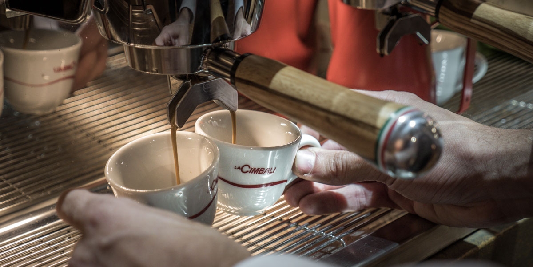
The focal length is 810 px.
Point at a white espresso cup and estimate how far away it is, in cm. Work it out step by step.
Position in the image: (253, 157)
Opposite edges: (250, 110), (256, 214)
Apparent size = sqrt((256 - 250)^2 + (214 - 110)^2) = 104 px
Actual size ≈ 6.0 cm
Depth = focal length * actual size / apparent size = 810 * 6.0 / 104 = 46.7 cm
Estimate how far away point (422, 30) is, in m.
0.438
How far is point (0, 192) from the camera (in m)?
0.470
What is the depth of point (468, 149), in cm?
46.3
